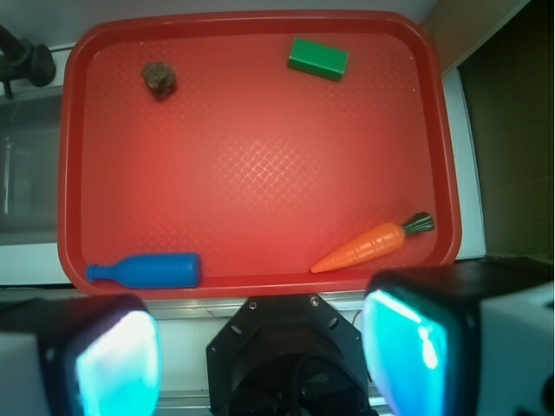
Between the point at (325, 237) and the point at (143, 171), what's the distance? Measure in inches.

About 7.8 inches apart.

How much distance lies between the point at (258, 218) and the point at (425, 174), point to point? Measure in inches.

Around 7.1 inches.

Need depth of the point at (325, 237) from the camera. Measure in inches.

That's 11.3 inches.

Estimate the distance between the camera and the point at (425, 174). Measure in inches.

11.6 inches from the camera.

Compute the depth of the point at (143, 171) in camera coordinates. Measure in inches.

The camera is 11.5 inches from the point at (143, 171).

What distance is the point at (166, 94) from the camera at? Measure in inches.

Around 11.6 inches.

